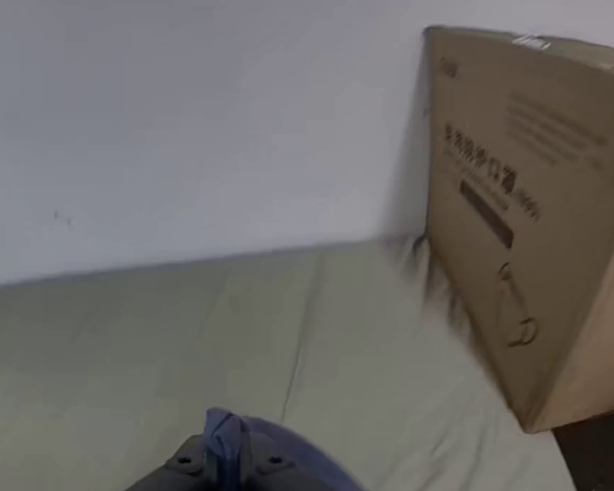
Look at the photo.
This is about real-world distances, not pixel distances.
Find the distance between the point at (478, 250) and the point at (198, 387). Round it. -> Approx. 56 centimetres.
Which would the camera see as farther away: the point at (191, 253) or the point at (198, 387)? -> The point at (191, 253).
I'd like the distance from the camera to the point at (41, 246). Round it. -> Approx. 95 centimetres.
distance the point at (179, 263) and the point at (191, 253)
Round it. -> Approx. 4 centimetres.
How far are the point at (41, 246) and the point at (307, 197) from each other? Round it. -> Approx. 73 centimetres.
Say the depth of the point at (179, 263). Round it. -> Approx. 100 centimetres.
